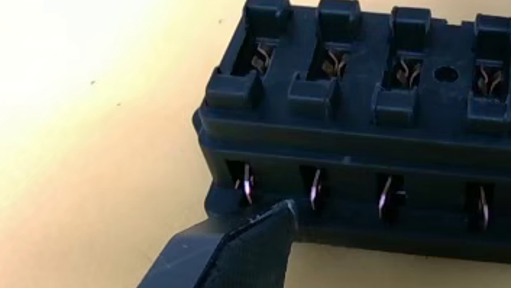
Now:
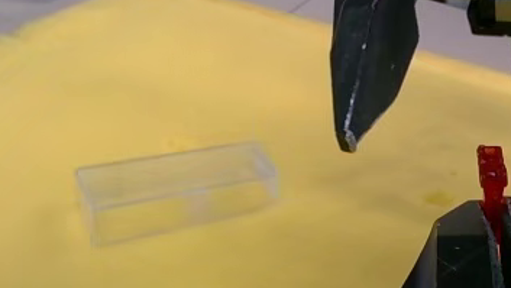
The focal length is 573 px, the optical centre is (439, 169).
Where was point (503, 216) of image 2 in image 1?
on the gripper
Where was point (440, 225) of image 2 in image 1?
on the gripper
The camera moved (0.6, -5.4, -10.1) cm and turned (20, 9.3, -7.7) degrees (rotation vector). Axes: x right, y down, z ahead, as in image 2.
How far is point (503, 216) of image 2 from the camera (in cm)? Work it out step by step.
Same point in image 1: it moves with the camera, so can't triangulate
Depth by eye ≈ 8.9 cm
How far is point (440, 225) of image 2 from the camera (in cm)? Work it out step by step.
Same point in image 1: it moves with the camera, so can't triangulate
Depth by eye ≈ 8.2 cm
